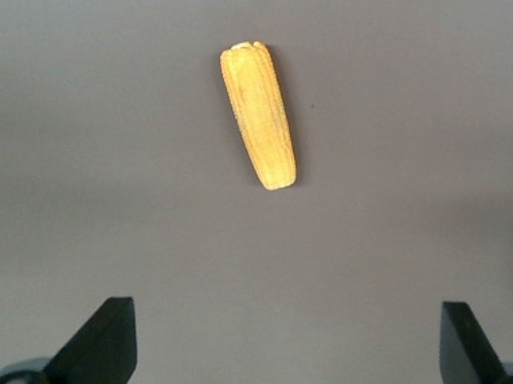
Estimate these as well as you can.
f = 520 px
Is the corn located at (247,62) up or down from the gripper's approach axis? up
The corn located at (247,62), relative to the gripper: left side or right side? left
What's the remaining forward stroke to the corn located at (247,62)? 36.2 cm
